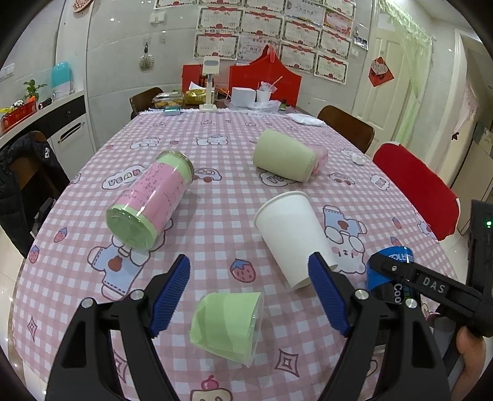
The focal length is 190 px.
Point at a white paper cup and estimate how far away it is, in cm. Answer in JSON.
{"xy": [286, 221], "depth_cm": 18.5}
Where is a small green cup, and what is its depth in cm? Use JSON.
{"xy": [226, 320], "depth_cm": 10.9}
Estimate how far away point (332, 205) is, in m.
0.314
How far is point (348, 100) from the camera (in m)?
1.193
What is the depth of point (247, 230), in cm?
24.7
